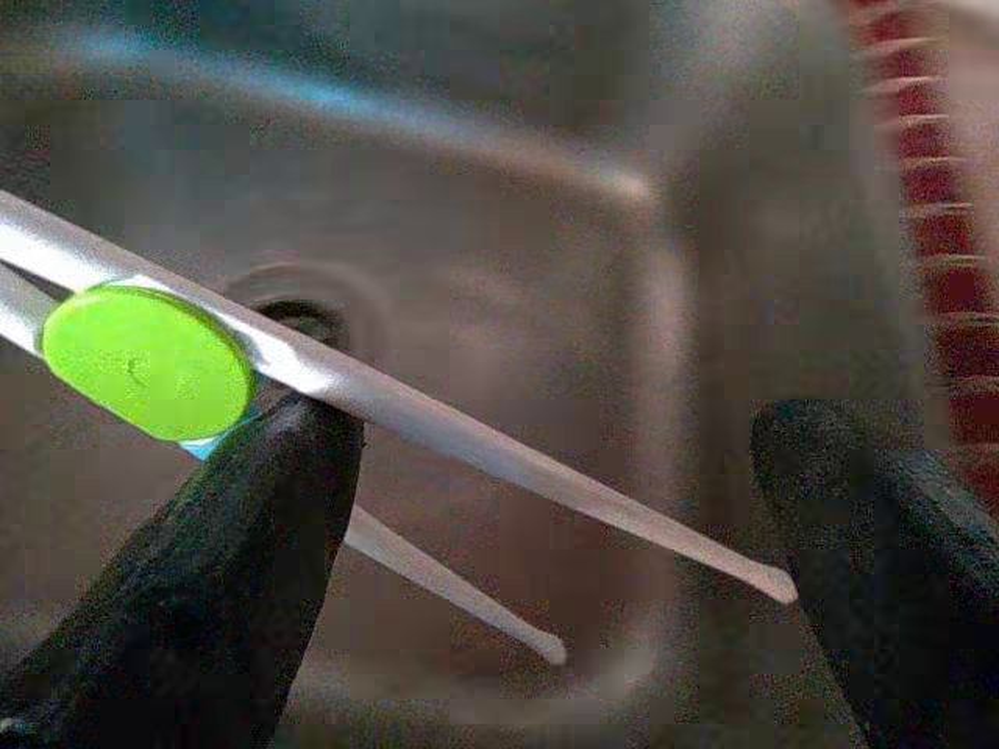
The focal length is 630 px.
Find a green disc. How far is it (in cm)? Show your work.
Pixel: (136, 350)
Opposite edges: (62, 304), (240, 413)
Apparent span = sqrt((240 - 62)^2 + (413 - 304)^2) = 209 px
Physical span: about 2.7 cm
Depth = focal length * physical span / apparent span = 630 * 2.7 / 209 = 8.1 cm
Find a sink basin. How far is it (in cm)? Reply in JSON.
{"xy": [598, 222], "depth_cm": 33.5}
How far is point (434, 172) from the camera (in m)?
0.34
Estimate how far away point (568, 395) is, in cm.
31.3
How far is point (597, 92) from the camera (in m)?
0.29
